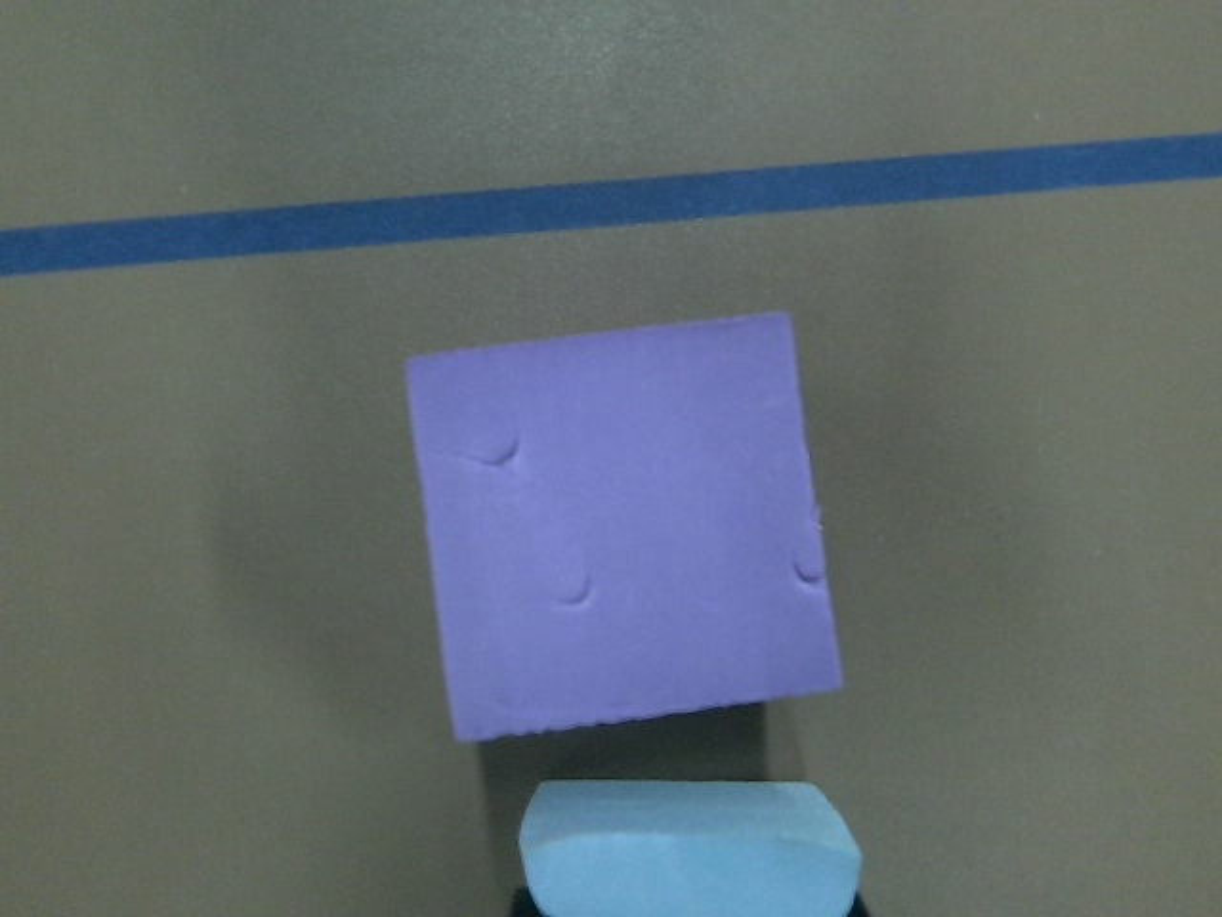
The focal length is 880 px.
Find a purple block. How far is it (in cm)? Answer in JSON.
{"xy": [625, 545], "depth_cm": 13.7}
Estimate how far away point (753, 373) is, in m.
0.138
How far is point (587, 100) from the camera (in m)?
0.198
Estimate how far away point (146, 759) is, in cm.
19.5
